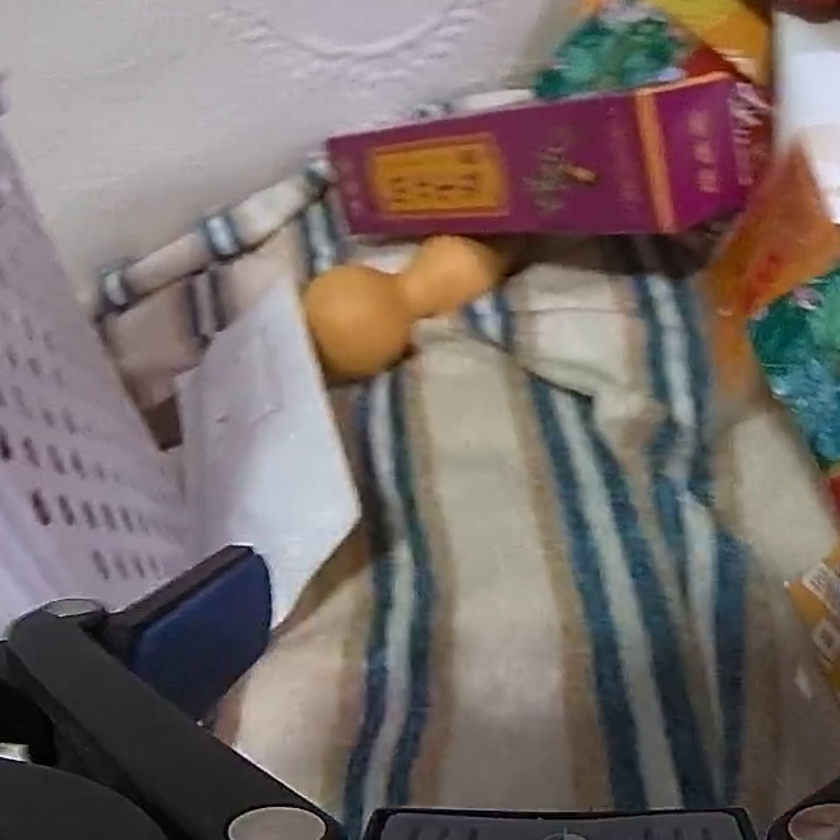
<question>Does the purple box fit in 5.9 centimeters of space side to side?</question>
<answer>yep</answer>
